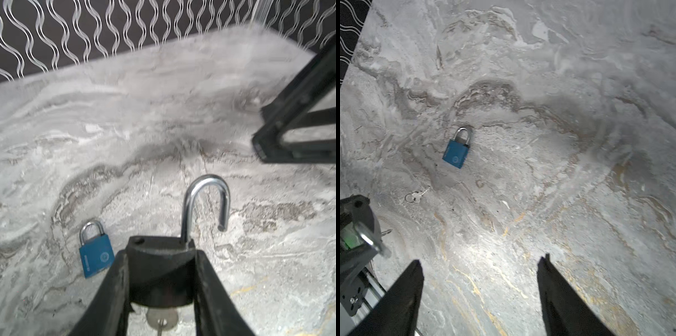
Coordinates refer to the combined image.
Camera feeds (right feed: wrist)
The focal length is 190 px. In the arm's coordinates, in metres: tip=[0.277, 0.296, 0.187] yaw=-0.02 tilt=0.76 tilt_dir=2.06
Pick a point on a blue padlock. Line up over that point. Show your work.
Blue padlock: at (456, 154)
Spot straight below the gripper: (534, 225)
Error right in the picture ≈ -0.113 m
Error up in the picture ≈ 0.100 m
Picture right, in the arm's axes = (cos(yaw), sin(yaw)) = (cos(-0.02), sin(-0.02)) = (1.000, -0.020)
Picture up, in the arm's axes = (-sin(yaw), cos(yaw)) = (0.020, 1.000)
Move = error right * picture right + error up * picture up = -0.113 * (1.000, -0.020) + 0.100 * (0.020, 1.000) = (-0.111, 0.102) m
New position = tip + move = (0.277, 0.296) + (-0.111, 0.102) = (0.166, 0.398) m
Distance to move = sqrt((-0.111)^2 + 0.102^2) = 0.151 m
Lined up before the move (within 0.02 m)? 0.151 >= 0.02, so no
